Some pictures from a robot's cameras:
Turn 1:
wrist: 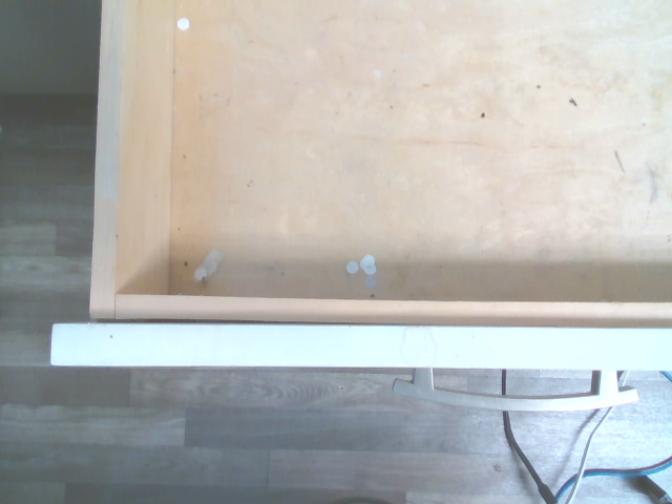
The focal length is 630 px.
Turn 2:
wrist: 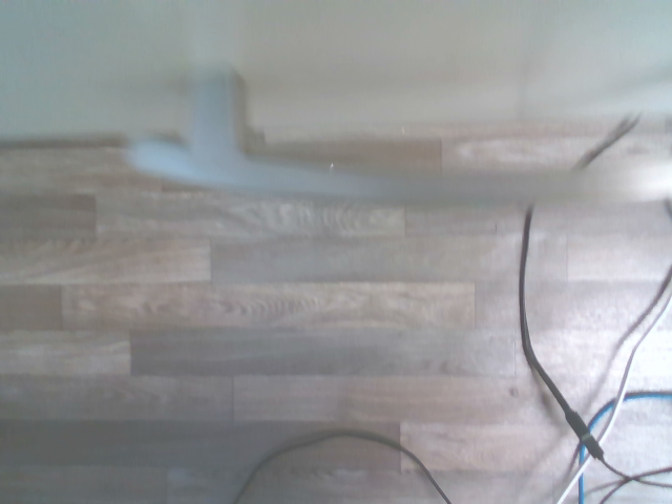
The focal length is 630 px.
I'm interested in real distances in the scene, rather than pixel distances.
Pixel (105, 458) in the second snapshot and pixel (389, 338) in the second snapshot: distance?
45.0 cm
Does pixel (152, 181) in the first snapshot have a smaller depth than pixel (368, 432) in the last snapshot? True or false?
true
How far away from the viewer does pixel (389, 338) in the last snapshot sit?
89.8 cm
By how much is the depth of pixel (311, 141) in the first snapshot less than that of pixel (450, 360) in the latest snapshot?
48.8 cm
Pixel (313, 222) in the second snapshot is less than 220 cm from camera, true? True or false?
true
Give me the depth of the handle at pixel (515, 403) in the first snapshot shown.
35.8 cm
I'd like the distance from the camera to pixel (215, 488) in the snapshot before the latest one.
112.1 cm
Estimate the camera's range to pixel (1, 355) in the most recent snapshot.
94.8 cm
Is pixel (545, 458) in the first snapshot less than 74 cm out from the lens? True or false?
false
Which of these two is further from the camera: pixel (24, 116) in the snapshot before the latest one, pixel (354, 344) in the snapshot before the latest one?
pixel (24, 116) in the snapshot before the latest one
